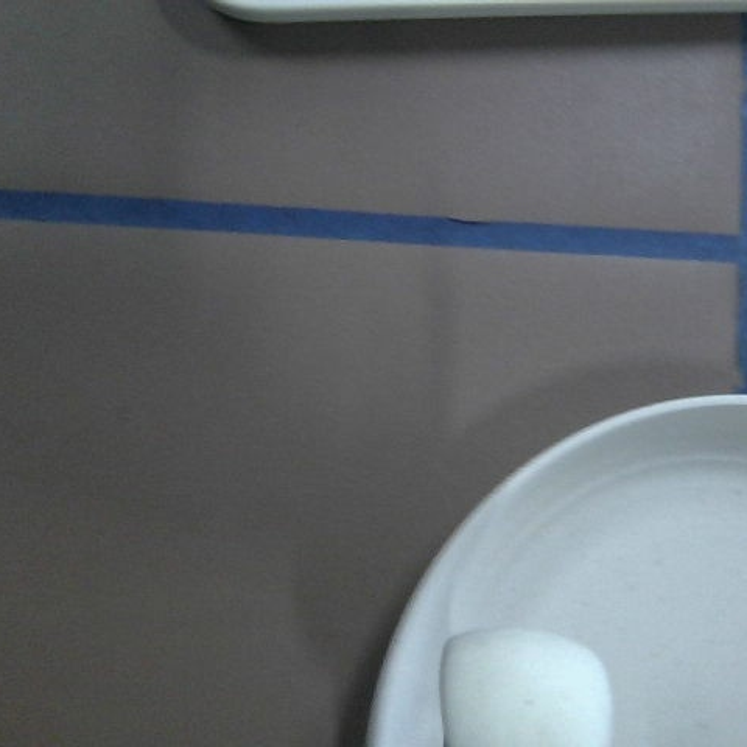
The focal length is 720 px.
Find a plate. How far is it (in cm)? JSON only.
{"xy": [744, 578], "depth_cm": 23.1}
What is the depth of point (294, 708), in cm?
22.0
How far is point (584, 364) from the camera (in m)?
0.240
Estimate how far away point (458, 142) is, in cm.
24.5
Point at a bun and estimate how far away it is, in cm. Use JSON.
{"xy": [525, 693], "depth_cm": 14.2}
